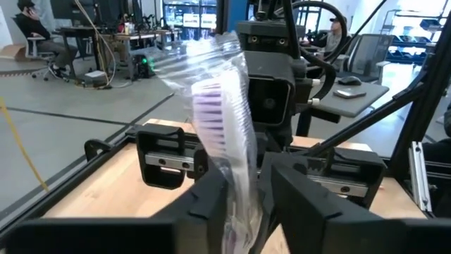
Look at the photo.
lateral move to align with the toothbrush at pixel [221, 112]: left by 0.012 m
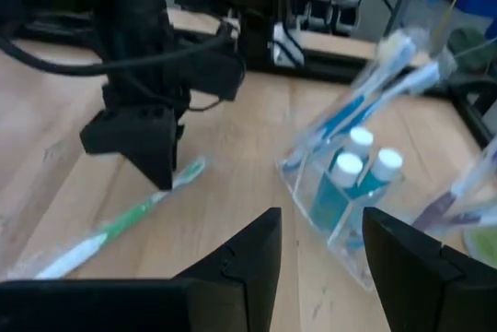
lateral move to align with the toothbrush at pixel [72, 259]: left by 0.194 m
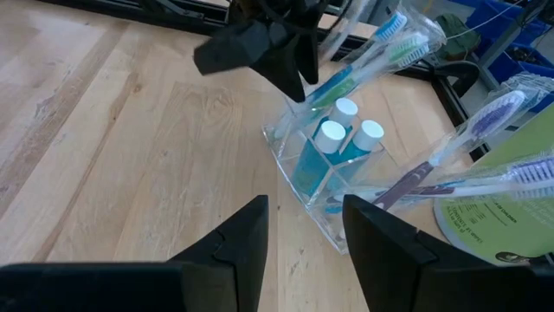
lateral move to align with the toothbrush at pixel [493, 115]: right by 0.111 m
